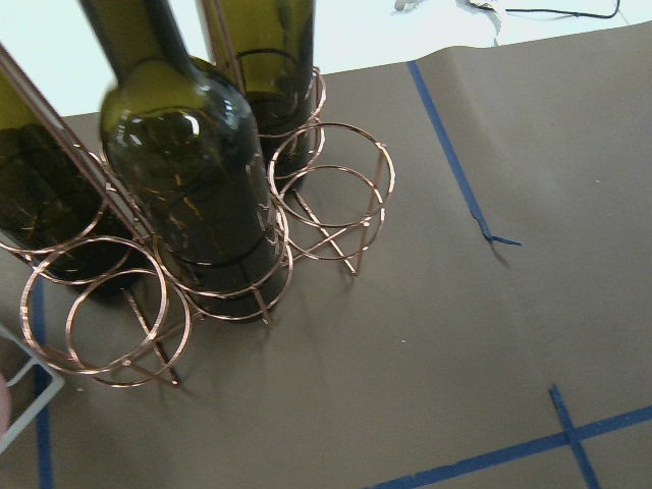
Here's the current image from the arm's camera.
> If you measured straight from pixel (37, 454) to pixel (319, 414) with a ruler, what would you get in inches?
9.0
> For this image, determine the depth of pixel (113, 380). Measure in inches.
15.7
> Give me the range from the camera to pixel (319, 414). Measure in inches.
15.3
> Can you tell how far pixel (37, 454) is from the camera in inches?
14.9
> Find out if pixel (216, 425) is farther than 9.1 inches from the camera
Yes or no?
Yes
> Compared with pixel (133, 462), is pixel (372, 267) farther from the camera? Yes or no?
Yes
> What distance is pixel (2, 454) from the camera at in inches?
14.9
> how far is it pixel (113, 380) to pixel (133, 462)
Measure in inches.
2.7
